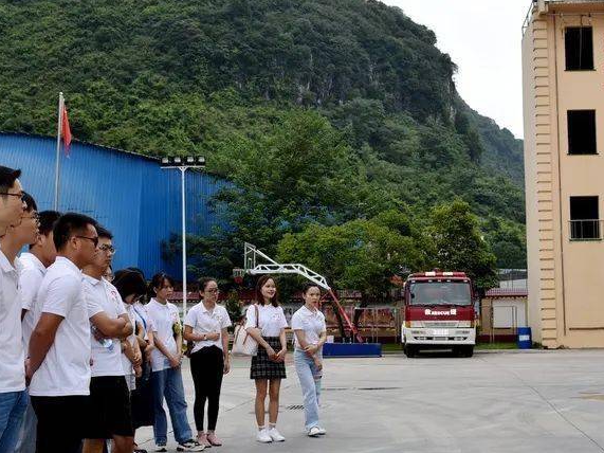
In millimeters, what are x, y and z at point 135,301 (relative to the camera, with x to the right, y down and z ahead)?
(-1630, 736, 8812)

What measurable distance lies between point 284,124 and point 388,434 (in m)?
59.2

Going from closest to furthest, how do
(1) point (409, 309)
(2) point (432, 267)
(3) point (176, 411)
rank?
(3) point (176, 411) < (1) point (409, 309) < (2) point (432, 267)

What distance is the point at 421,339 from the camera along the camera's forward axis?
2902 cm

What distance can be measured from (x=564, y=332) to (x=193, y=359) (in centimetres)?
2584

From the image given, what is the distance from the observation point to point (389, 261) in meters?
40.0

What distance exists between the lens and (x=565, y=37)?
112ft

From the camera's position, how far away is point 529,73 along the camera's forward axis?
116 feet

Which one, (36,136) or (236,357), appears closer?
(236,357)

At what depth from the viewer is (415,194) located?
255 feet

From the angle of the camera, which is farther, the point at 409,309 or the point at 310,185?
the point at 310,185

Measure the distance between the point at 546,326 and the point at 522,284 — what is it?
2979cm

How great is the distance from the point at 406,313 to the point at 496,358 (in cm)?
334

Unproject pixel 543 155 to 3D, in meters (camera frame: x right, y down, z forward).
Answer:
(9.39, -2.78, 33.66)

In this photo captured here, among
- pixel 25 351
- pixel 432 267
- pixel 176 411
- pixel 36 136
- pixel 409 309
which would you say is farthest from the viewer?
pixel 36 136

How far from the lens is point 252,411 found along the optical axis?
44.8 feet

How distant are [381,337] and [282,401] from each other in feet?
88.5

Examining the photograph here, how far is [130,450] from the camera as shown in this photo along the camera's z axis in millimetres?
6878

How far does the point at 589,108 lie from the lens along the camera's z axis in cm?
3384

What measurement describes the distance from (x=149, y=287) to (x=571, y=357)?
20.9 meters

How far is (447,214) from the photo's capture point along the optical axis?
44330 millimetres

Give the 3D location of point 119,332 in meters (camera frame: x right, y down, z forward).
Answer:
(-1.23, 0.72, 6.05)

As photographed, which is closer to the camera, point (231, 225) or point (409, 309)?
point (409, 309)
